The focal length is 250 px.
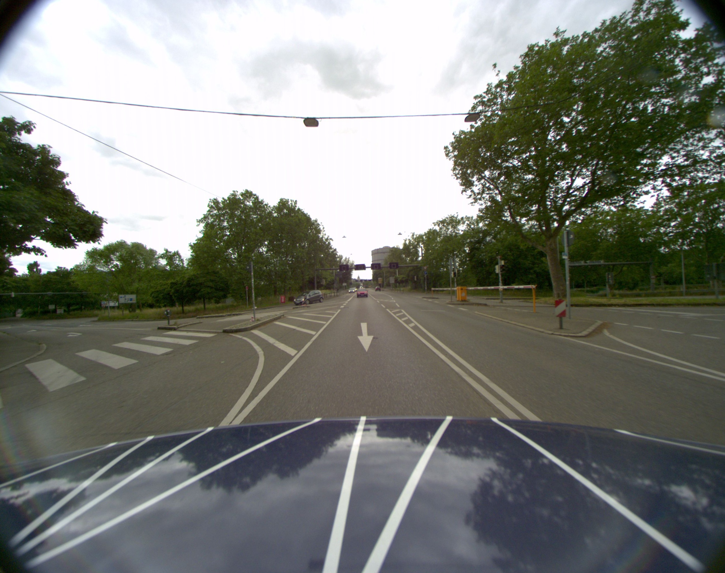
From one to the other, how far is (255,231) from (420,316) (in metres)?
27.3

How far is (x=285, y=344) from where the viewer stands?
7.85 metres

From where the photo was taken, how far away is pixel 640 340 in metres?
6.64

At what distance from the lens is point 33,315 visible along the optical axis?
67.4 metres

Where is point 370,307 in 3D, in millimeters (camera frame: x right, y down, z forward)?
(515, 1401, 19669)

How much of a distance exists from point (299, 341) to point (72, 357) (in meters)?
7.43

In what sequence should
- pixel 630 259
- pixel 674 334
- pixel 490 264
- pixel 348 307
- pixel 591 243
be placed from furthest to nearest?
pixel 591 243 > pixel 630 259 > pixel 490 264 > pixel 348 307 > pixel 674 334

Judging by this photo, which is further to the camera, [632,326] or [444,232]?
[444,232]

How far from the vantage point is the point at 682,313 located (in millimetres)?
11271

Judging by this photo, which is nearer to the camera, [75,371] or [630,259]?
[75,371]

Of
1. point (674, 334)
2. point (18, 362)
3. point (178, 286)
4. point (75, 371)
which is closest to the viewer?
point (75, 371)

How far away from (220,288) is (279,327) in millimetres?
23121

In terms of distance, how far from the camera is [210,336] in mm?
10447

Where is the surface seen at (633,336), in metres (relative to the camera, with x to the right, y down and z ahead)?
(7.63, 1.33, 7.21)

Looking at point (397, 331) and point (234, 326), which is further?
point (234, 326)

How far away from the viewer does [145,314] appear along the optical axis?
3807 cm

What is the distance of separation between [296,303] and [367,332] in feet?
70.2

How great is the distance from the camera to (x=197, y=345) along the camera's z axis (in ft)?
29.0

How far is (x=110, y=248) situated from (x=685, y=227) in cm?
8813

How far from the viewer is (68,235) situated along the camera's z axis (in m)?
13.5

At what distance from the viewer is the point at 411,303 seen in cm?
2277

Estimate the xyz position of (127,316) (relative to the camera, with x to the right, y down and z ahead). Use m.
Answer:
(-39.86, 4.51, 42.85)

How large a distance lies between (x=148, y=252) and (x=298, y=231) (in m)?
34.5
